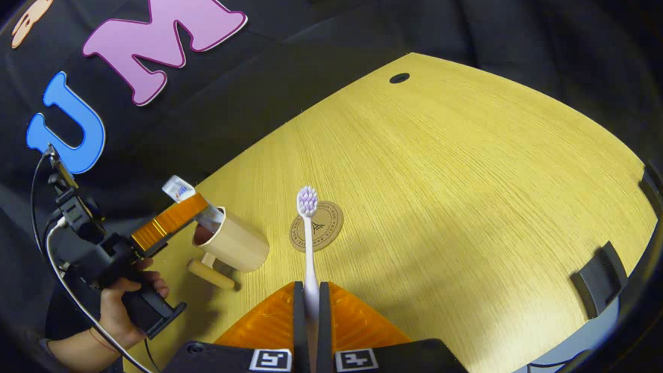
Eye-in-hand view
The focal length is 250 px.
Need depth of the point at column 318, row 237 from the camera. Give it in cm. About 30.6 cm from the camera.
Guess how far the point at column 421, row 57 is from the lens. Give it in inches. The point at column 421, row 57 sits about 21.4 in away.
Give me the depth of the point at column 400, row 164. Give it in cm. Close to 32.5 cm.
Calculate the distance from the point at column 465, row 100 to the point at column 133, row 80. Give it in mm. Around 718 mm, point to point.
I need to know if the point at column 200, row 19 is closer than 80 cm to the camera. yes
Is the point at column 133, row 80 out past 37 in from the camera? no
